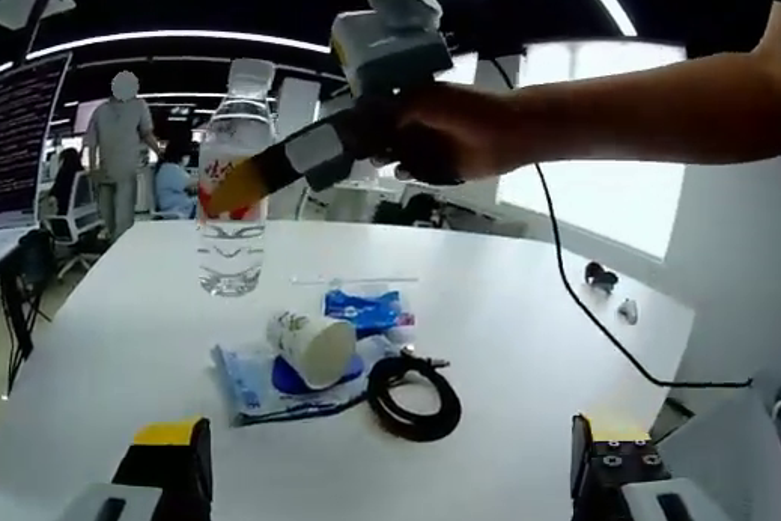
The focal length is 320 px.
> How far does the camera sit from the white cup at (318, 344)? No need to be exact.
around 0.30 metres
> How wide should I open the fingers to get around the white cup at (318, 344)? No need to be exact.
around 0.06 metres
